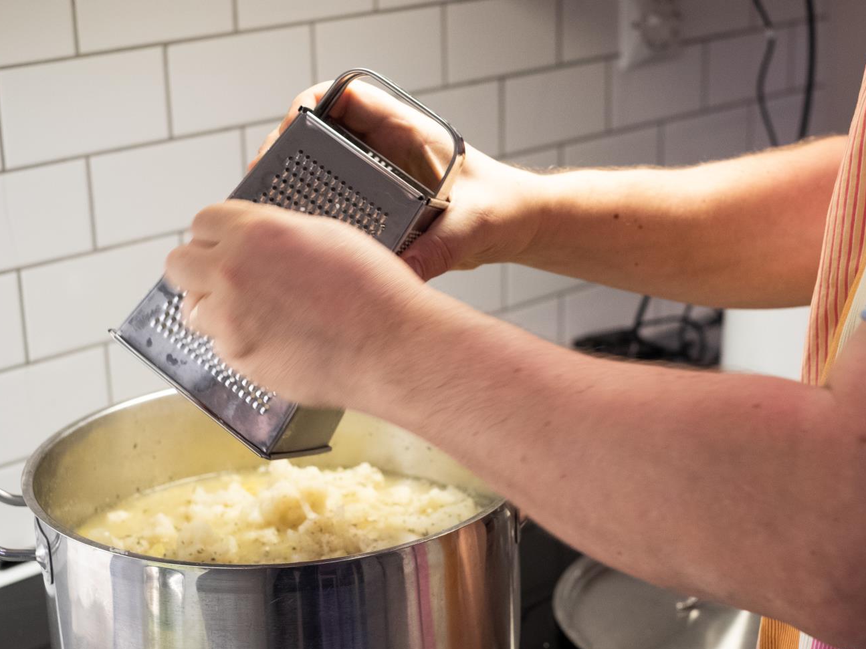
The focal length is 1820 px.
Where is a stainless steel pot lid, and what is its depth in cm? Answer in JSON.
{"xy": [657, 633], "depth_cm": 142.2}
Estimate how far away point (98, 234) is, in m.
1.461
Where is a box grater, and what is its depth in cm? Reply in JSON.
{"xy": [312, 190], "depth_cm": 107.2}
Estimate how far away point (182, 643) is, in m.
1.004
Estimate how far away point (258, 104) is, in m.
1.529
